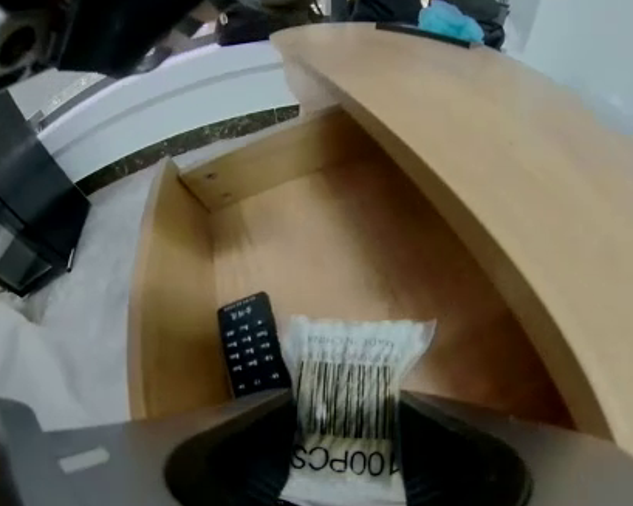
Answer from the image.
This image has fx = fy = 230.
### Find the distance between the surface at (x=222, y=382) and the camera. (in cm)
16.0

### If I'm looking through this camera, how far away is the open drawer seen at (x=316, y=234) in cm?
22.4

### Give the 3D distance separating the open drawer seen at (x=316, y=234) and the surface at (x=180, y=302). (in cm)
13.1

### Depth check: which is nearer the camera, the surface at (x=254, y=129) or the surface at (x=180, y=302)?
surface at (x=180, y=302)

